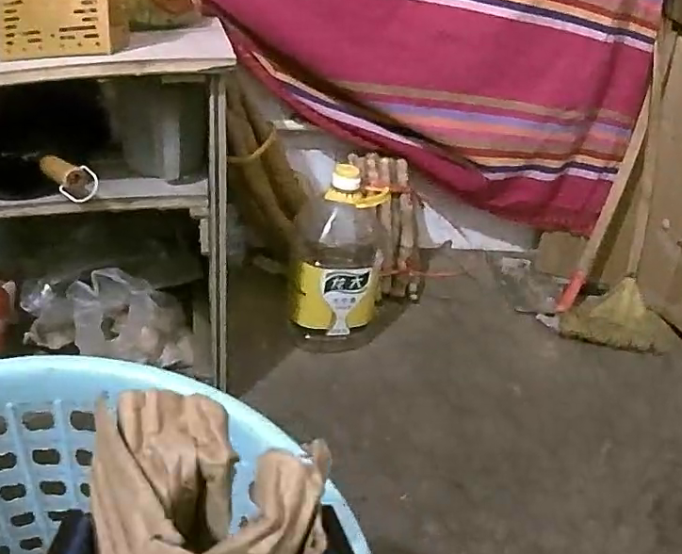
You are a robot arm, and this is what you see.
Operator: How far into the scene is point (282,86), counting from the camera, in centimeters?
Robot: 106.3 cm
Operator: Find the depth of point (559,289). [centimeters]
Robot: 138.3 cm
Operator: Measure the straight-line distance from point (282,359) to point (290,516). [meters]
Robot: 0.949 m
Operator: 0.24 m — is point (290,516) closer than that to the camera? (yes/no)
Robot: yes
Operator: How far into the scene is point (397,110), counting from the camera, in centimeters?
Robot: 110.1 cm
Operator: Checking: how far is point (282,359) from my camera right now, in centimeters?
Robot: 103.5 cm
